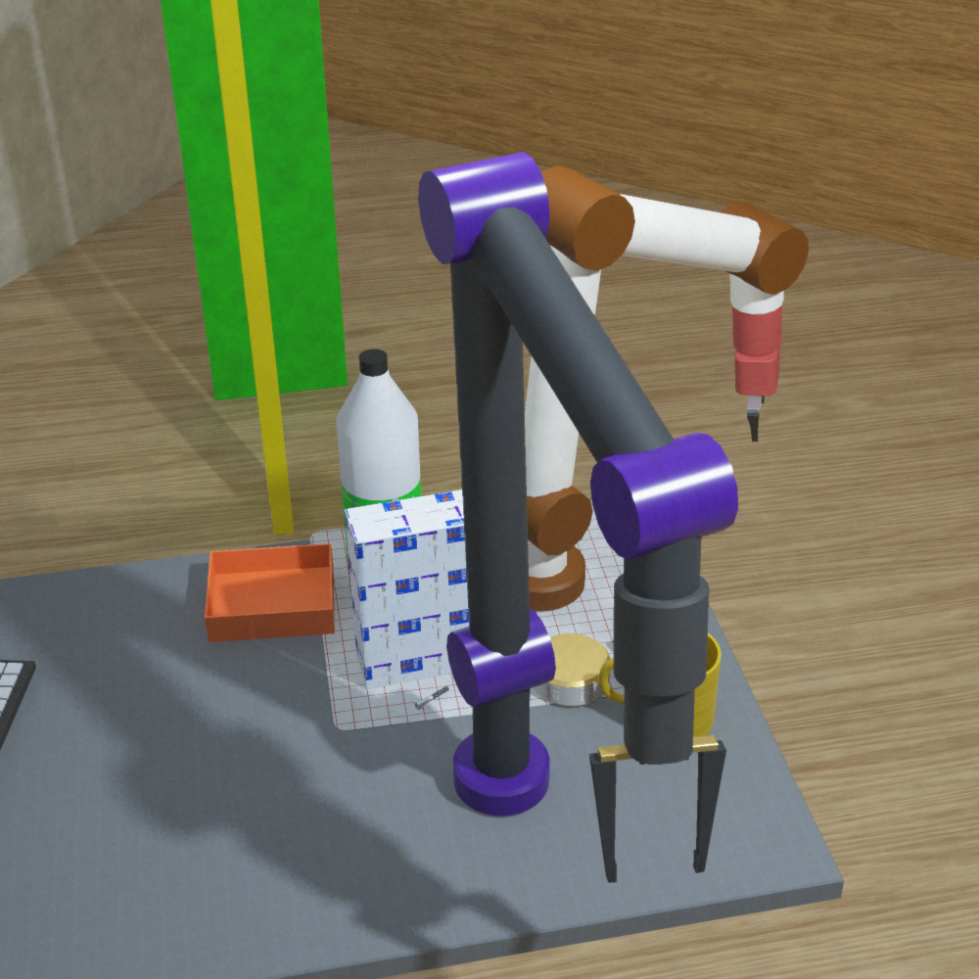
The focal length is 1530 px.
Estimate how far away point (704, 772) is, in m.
1.184
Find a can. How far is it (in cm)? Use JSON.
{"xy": [575, 671], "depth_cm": 161.5}
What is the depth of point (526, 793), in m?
1.487
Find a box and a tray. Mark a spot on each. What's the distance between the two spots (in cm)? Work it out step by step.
Box: at (406, 585), depth ≈ 157.7 cm
Tray: at (270, 592), depth ≈ 177.4 cm
Difference in the image plane ≈ 17.0 cm
Depth difference = 177.4 - 157.7 = 19.7 cm
Straight-line distance = √(difference in the image plane² + depth difference²) = √(17.0² + 19.7²) = 26.0 cm
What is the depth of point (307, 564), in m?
1.806
